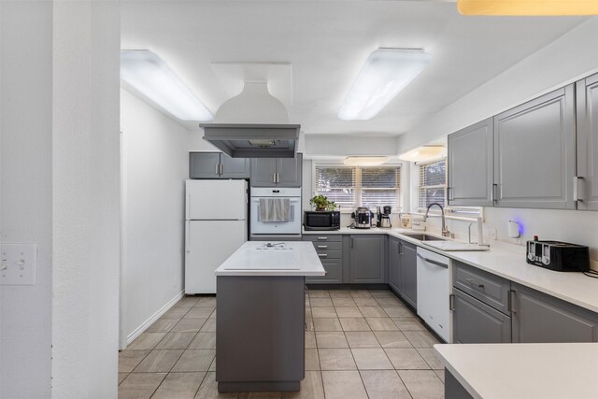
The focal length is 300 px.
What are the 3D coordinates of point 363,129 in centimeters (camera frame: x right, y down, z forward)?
(97, -105, 445)

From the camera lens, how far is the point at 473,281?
7.52 feet

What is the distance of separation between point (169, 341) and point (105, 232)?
223cm

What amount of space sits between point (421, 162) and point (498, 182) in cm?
242

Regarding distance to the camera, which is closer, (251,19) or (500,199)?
(251,19)

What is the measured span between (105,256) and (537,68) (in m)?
2.91

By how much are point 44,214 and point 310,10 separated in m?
1.60

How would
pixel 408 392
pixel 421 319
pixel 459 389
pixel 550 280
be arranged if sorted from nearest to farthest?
1. pixel 459 389
2. pixel 550 280
3. pixel 408 392
4. pixel 421 319

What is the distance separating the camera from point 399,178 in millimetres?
5383

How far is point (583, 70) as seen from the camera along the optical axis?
5.92 ft

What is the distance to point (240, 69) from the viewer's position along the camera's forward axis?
2395 mm

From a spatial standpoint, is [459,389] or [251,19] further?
[251,19]

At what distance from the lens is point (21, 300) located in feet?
3.06

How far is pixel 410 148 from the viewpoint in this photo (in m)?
4.37

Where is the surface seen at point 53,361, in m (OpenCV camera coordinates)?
(-0.78, 0.52, 0.95)

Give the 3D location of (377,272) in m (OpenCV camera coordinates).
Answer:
(1.21, 1.13, 4.62)

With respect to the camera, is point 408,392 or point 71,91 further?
point 408,392

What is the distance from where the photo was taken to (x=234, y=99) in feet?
8.14

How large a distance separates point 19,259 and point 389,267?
435 centimetres

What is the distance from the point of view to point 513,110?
2262mm

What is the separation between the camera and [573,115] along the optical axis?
5.82 feet

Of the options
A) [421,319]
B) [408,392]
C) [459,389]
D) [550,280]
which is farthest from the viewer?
[421,319]

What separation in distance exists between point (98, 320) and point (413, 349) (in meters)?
2.62
